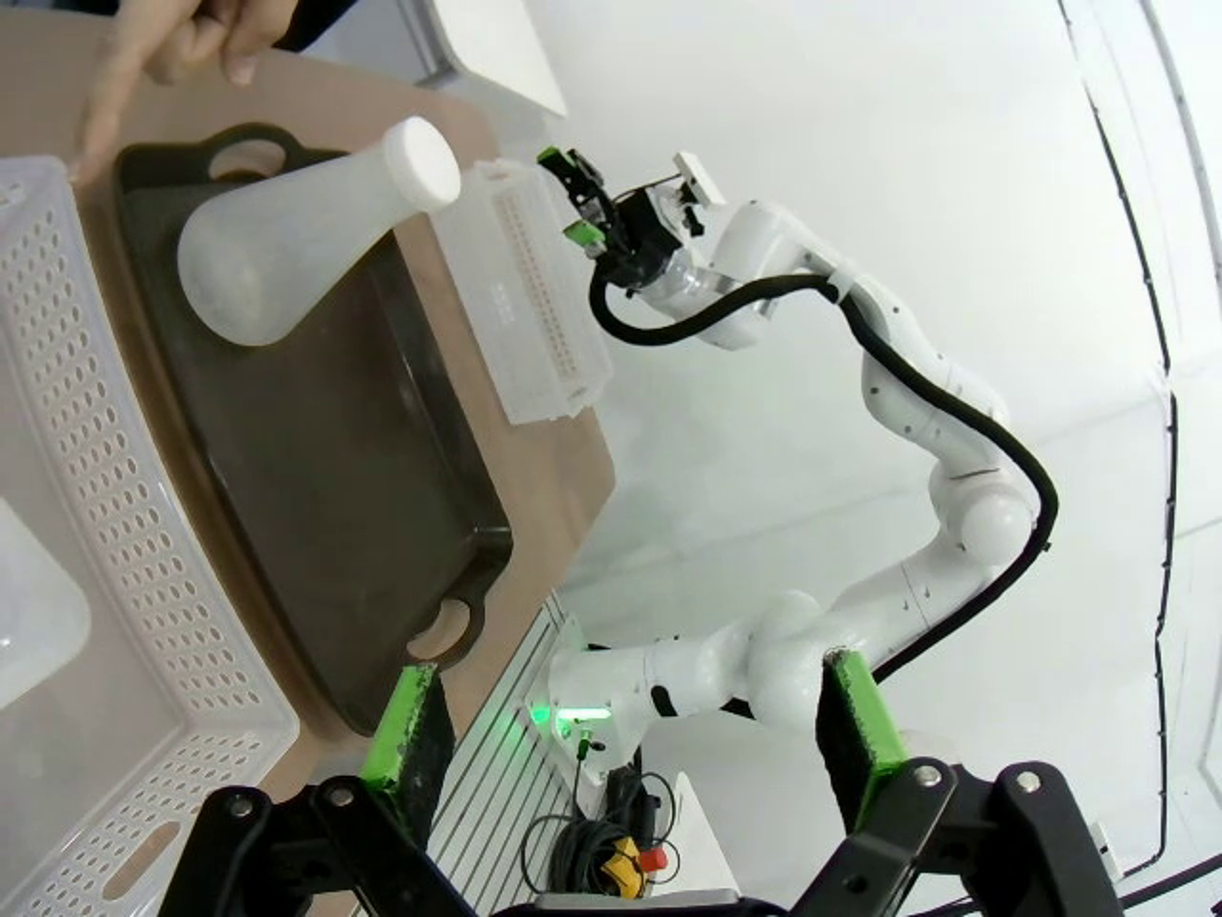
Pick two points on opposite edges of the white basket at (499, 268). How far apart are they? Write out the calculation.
Actual size: about 28.5 cm
Edge pixels: (478, 163), (575, 414)
Size in the image = sqrt((575 - 478)^2 + (414 - 163)^2) = 269 px
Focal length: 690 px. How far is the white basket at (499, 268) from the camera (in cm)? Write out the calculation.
Depth = focal length * actual size / size in the image = 690 * 28.5 / 269 = 73.1 cm
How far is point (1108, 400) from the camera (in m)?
1.398
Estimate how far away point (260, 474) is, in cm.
39.4
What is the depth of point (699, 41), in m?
1.338
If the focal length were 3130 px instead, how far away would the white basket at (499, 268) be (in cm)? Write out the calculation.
Depth = focal length * actual size / size in the image = 3130 * 28.5 / 269 = 331.6 cm
